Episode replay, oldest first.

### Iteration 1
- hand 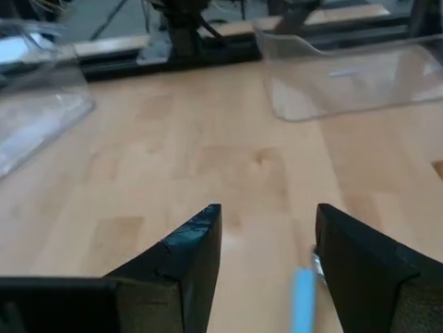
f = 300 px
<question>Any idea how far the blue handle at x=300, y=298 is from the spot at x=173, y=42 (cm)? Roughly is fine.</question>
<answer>42 centimeters</answer>
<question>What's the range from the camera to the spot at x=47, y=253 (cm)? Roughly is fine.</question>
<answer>29 centimeters</answer>

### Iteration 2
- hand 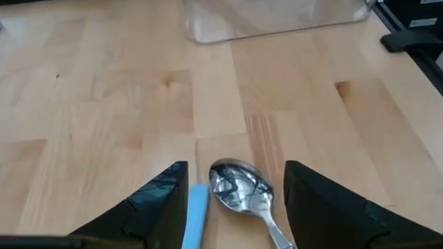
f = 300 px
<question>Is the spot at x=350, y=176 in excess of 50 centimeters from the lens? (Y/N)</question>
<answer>N</answer>

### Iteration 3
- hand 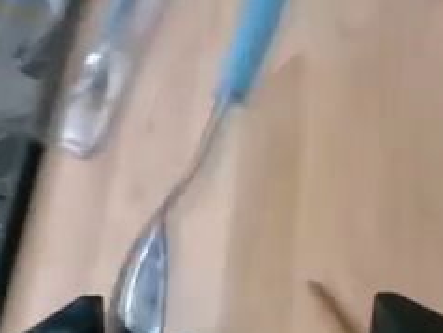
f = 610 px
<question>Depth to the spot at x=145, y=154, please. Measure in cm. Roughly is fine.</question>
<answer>43 centimeters</answer>
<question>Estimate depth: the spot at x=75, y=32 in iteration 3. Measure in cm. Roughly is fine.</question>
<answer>68 centimeters</answer>
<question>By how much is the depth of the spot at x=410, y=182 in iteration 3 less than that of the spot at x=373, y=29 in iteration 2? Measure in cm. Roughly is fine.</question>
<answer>13 centimeters</answer>
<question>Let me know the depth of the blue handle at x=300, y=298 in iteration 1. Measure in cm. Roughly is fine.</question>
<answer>20 centimeters</answer>
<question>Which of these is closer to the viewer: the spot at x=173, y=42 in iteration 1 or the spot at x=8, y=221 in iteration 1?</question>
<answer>The spot at x=8, y=221 in iteration 1</answer>
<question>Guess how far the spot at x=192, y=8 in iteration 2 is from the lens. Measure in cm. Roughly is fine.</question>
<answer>35 centimeters</answer>
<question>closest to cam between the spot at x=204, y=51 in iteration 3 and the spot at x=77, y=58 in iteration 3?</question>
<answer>The spot at x=204, y=51 in iteration 3</answer>
